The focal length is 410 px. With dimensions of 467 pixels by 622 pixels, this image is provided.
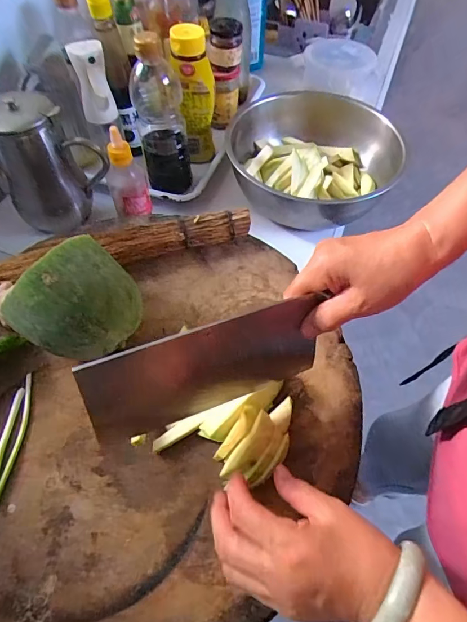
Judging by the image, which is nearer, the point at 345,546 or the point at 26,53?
the point at 345,546

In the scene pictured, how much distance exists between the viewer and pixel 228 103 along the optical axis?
76.1 centimetres

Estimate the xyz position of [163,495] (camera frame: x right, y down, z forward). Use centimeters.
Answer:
(-6.5, 17.0, 38.4)

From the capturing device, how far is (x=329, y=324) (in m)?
0.330

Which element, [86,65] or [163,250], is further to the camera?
[86,65]

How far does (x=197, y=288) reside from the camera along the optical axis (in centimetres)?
50.4

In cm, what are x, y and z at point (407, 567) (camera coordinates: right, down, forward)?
(11.5, 16.8, 27.4)

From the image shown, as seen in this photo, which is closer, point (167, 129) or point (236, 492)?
point (236, 492)

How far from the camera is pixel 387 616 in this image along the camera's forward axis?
0.260 m

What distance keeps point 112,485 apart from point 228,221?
12.60 inches

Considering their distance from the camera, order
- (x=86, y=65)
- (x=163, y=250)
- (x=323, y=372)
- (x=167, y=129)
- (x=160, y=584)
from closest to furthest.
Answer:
(x=160, y=584), (x=323, y=372), (x=163, y=250), (x=86, y=65), (x=167, y=129)

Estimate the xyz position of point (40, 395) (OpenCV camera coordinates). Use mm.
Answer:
(-203, 88, 432)

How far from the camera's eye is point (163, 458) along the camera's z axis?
40.2cm

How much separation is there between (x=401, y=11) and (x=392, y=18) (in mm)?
47

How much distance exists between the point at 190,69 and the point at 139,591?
2.148 ft

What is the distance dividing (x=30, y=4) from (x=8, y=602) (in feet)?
2.716

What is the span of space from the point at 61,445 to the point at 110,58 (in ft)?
1.859

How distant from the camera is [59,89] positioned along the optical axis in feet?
2.059

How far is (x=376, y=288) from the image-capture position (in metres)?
0.308

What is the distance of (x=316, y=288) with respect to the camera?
1.074ft

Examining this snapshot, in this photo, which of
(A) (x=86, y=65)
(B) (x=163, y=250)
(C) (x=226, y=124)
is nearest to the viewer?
(B) (x=163, y=250)

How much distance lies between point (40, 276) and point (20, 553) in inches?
9.26

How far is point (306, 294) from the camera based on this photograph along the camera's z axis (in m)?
0.335
